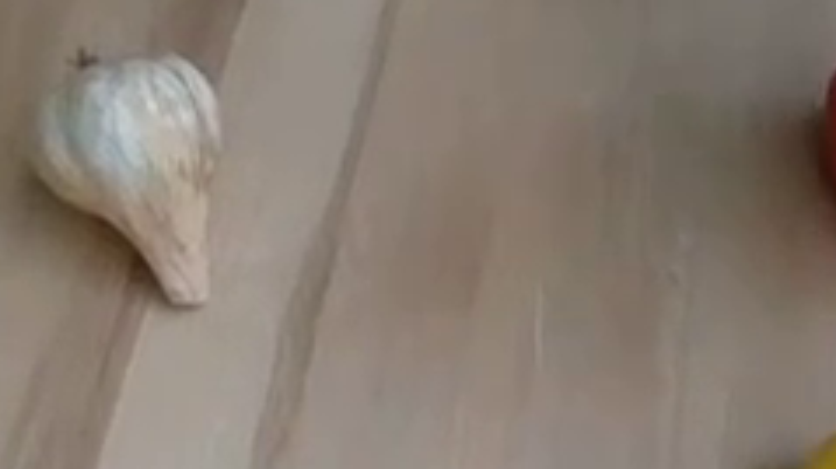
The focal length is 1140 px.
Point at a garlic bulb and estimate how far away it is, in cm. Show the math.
Position in the image: (127, 120)
Edges: (43, 182), (208, 182)
Span in the image = 208 - 43 = 165 px
Actual span ≈ 4.1 cm
Depth = focal length · actual span / span in the image = 1140 · 4.1 / 165 = 28.3 cm
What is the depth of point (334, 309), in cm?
33.0
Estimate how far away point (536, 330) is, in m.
0.356
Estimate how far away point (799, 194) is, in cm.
42.0
